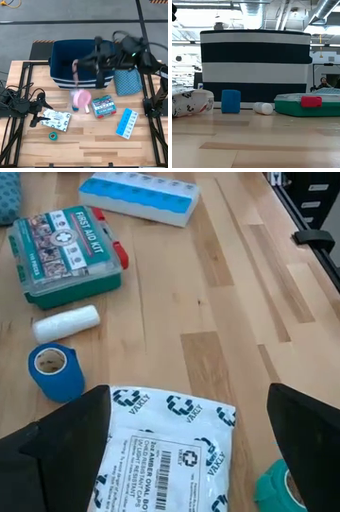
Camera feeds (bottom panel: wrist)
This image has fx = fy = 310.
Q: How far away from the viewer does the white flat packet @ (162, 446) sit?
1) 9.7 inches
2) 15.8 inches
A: 1)
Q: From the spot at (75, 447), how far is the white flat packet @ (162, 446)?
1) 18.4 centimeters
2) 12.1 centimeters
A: 1)
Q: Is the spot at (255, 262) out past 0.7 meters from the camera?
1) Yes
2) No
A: 2)
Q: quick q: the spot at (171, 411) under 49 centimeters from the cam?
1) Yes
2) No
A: 1)
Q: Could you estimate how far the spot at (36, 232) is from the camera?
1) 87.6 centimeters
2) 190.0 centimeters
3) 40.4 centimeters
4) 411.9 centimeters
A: 3)
